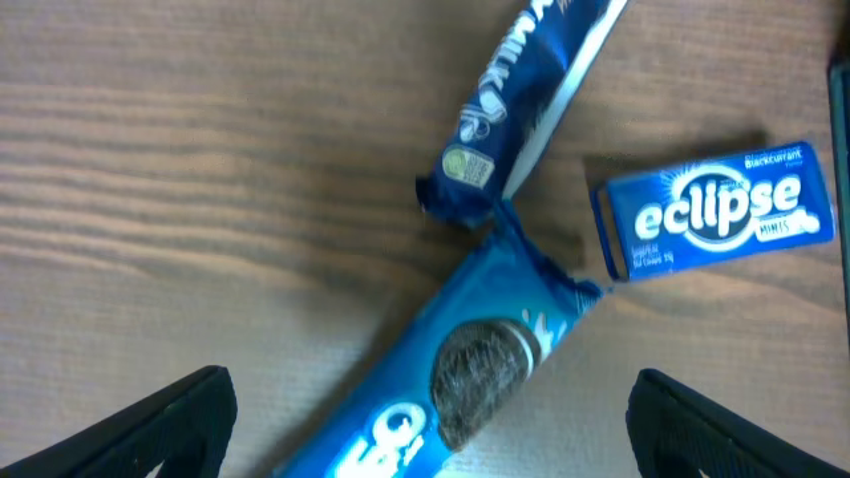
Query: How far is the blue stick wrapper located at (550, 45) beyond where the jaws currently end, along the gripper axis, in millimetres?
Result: 107 millimetres.
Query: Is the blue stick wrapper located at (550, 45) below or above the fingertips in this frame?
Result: Above.
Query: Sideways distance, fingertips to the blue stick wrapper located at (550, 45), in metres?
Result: 0.047 metres right.
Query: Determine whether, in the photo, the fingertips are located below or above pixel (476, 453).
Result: Above.
